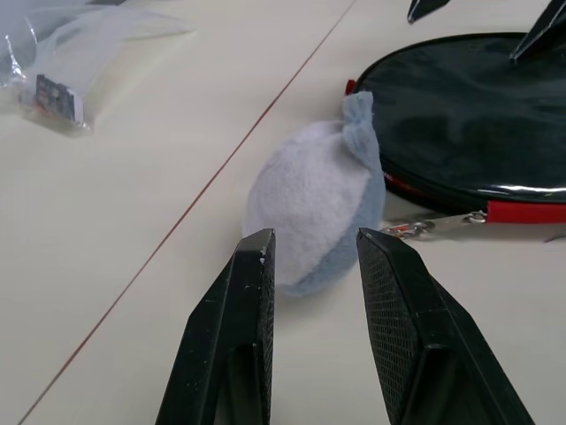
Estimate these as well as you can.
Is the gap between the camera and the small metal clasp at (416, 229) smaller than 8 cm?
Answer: no
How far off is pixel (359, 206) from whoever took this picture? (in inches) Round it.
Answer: 6 in
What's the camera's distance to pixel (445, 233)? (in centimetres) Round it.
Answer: 19 cm
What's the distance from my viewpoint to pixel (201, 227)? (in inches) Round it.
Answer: 9 in
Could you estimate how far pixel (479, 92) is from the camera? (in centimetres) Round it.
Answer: 24 cm
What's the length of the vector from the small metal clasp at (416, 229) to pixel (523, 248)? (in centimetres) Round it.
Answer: 5 cm
